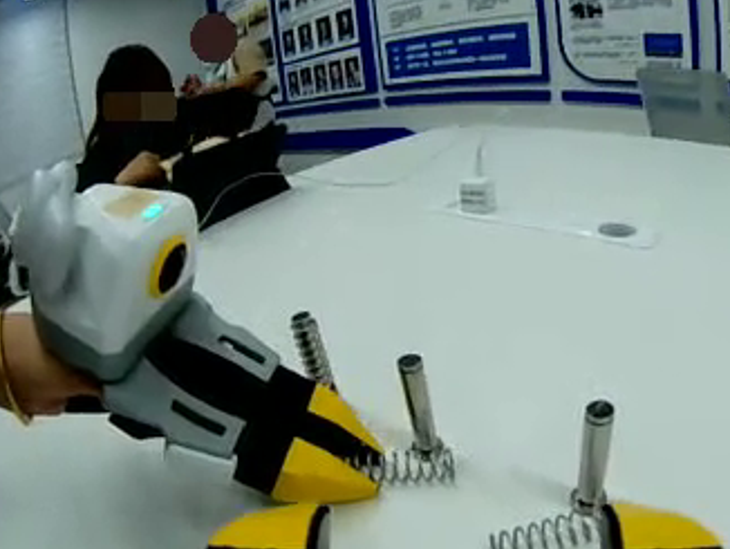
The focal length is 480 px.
Input: which is deeper the spot at (657, 151) or the spot at (684, 119)
Output: the spot at (684, 119)
Input: Along the optical axis, what's the offset from the spot at (520, 534) to the spot at (540, 30)?
Output: around 1.819 metres
Input: depth of the spot at (83, 243)
Output: around 0.158 metres
Input: What's the range from the camera to the spot at (392, 411)?
Output: around 0.264 metres
Input: distance camera the spot at (144, 433)
Output: around 0.186 metres
Input: Any idea how far the spot at (684, 119) is from the spot at (144, 433)?
Output: around 1.465 metres
